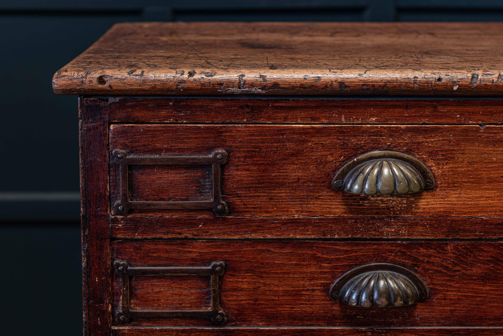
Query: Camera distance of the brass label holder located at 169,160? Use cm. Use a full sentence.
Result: Seen from the camera, the brass label holder located at 169,160 lies at a depth of 54.7 cm.
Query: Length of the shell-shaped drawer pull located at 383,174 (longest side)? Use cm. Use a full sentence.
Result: Measured end to end, the shell-shaped drawer pull located at 383,174 is approximately 8.2 cm.
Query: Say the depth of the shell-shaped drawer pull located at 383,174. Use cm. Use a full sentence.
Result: The distance from the camera to the shell-shaped drawer pull located at 383,174 is 53.5 cm.
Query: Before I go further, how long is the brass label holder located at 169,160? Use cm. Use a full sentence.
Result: The estimate for the length of the brass label holder located at 169,160 is 8.5 cm.
